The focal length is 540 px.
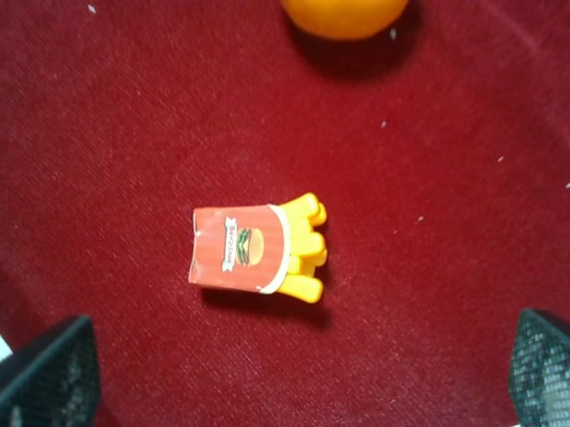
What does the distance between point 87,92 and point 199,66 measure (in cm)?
6.4

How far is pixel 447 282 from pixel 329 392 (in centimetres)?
8.1

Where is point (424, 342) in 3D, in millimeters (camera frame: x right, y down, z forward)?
(69, 64, 272)

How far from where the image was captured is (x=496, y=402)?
265mm

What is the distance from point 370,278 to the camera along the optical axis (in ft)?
0.913

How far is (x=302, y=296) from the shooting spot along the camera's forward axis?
0.246 metres

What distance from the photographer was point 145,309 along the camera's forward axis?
283mm

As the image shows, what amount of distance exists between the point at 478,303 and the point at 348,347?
0.068 metres

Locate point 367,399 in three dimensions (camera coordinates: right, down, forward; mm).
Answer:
(40, 91, 269)

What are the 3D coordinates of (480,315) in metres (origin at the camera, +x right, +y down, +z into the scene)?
(0.096, 0.050, 0.272)

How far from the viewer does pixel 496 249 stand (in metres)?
0.277

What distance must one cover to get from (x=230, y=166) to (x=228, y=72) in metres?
0.054

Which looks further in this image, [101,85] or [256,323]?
[101,85]

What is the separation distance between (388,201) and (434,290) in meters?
0.051

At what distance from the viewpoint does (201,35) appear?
0.305m

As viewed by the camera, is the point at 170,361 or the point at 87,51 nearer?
the point at 170,361

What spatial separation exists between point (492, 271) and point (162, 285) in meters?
0.169

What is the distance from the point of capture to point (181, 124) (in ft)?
0.976

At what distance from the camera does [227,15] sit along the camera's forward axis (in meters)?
0.307

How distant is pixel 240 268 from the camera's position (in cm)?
25.3

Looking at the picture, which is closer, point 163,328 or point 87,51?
point 163,328
